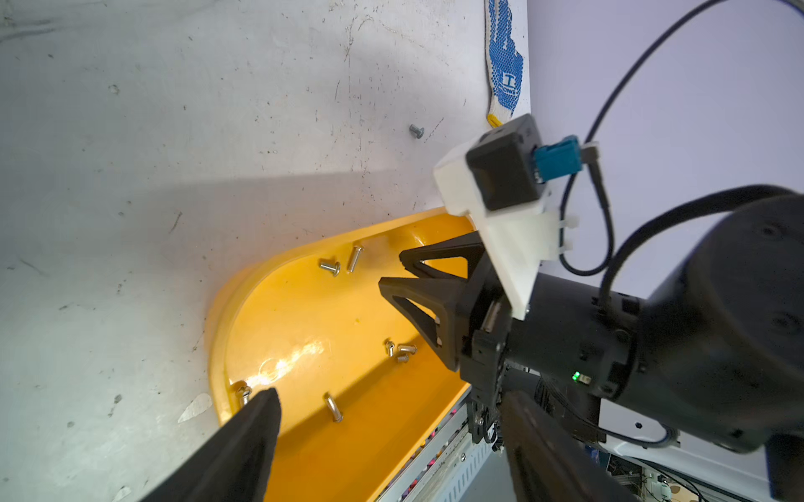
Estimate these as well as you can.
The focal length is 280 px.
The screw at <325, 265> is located 149 millimetres from the end effector's fingertips.
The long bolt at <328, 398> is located 161 millimetres from the end effector's fingertips.
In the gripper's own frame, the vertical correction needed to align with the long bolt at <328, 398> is 120 millimetres down.
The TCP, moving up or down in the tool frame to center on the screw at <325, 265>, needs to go 27 millimetres down.
